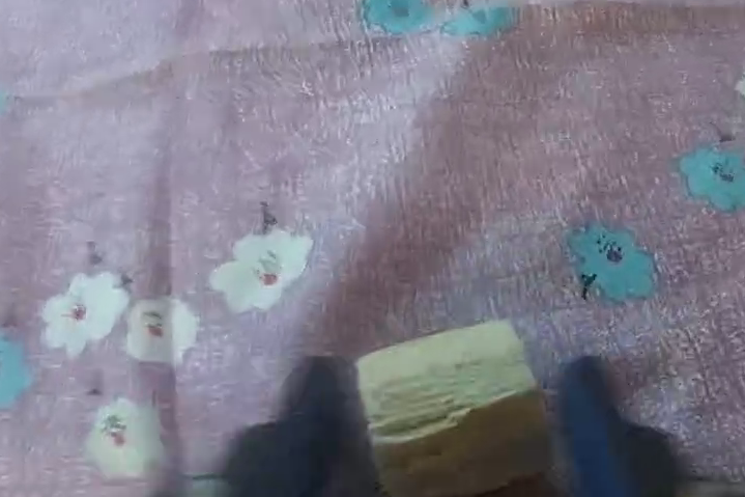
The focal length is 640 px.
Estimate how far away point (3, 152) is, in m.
0.162
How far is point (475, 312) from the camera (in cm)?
14.5
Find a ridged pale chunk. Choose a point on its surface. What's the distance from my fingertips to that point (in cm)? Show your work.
Where the fingertips would meet: pixel (446, 372), depth ≈ 13.1 cm
Ridged pale chunk: pixel (452, 432), depth ≈ 10.4 cm
Forward = object depth - fingertip depth = 10.4 - 13.1 = -2.7 cm
Right of the fingertips ≈ 0.1 cm
Down from the fingertips ≈ 0.4 cm
Total distance = sqrt(forward^2 + right^2 + down^2) = sqrt((-2.7)^2 + 0.1^2 + 0.4^2) = 2.7 cm
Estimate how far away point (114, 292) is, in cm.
14.1
